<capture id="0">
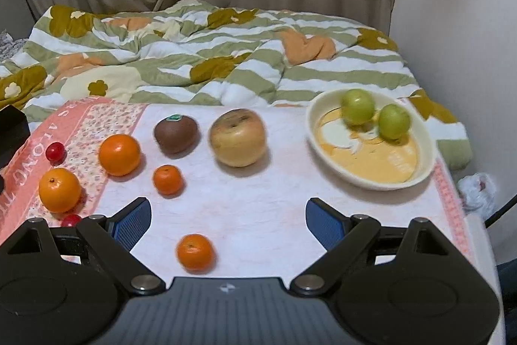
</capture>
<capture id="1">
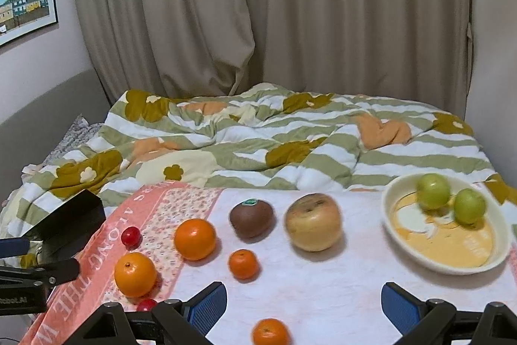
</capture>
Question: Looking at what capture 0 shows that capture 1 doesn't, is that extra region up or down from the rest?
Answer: down

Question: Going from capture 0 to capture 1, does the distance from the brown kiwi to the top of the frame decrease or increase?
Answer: increase

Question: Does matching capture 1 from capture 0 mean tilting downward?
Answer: no

